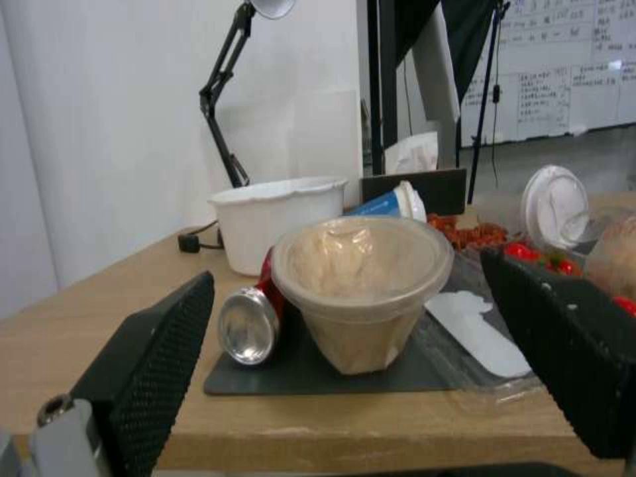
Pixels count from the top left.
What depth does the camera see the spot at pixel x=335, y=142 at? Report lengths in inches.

The spot at pixel x=335, y=142 sits about 29.8 in away.

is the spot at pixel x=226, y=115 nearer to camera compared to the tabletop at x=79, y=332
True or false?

False

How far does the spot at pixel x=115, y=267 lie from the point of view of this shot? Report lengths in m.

Close to 0.590 m.

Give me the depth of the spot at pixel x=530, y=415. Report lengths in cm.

I'd say 19.3 cm.

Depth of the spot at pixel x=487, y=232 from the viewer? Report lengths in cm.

Its depth is about 45.1 cm.

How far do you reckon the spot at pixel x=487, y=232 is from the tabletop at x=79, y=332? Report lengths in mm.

They're about 522 mm apart.

